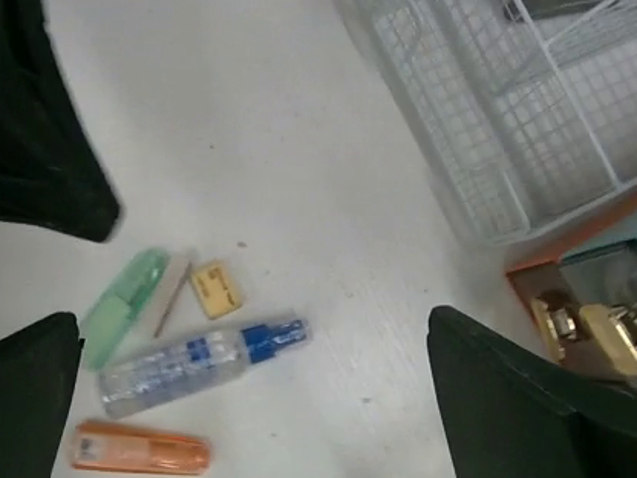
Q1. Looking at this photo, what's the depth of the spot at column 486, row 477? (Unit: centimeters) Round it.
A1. Roughly 11 cm.

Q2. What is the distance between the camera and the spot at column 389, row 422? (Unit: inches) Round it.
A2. Roughly 15 in.

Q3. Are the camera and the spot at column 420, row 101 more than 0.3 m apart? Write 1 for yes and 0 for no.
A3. 1

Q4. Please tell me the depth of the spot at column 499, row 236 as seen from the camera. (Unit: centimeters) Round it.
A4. Roughly 39 cm.

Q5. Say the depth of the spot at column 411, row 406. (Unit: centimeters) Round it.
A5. Roughly 40 cm.

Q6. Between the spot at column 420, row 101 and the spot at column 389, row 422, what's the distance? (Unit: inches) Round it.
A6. Roughly 9 in.

